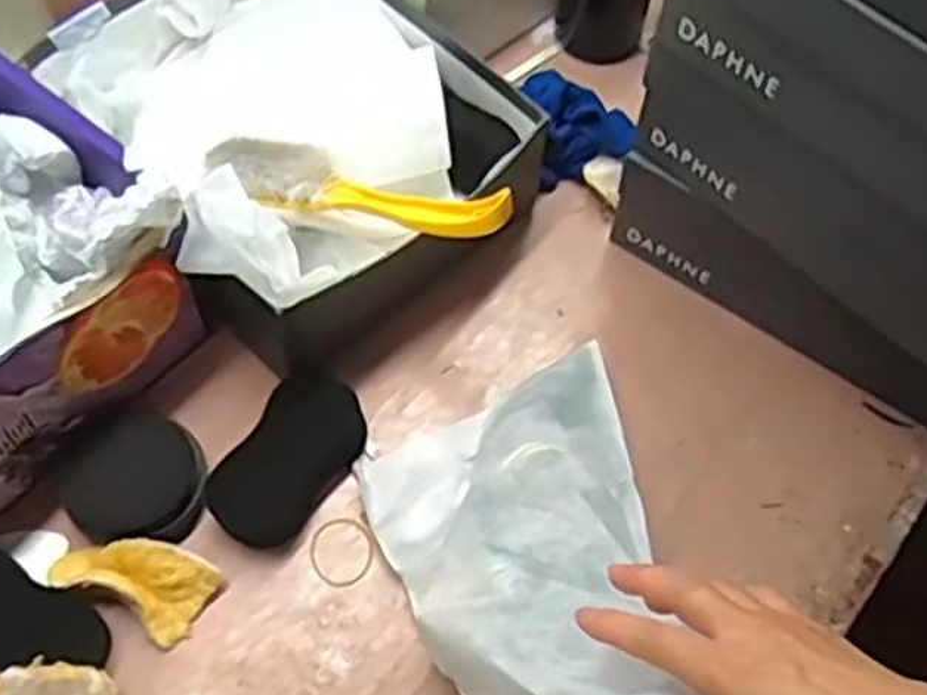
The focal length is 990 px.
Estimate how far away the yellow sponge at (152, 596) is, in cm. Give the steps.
Edges: (58, 559), (189, 635)
Real size parallel to the image plane ≈ 9.7 cm
Size in the image = √((189 − 58)² + (635 − 559)²) = 151 px
Depth = focal length × real size / size in the image = 990 × 9.7 / 151 = 63.6 cm
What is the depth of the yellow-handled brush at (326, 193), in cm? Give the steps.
Edges: (207, 160), (513, 209)
Real size parallel to the image plane ≈ 20.7 cm
Size in the image = √((513 − 207)² + (209 − 160)²) = 310 px
Depth = focal length × real size / size in the image = 990 × 20.7 / 310 = 66.1 cm
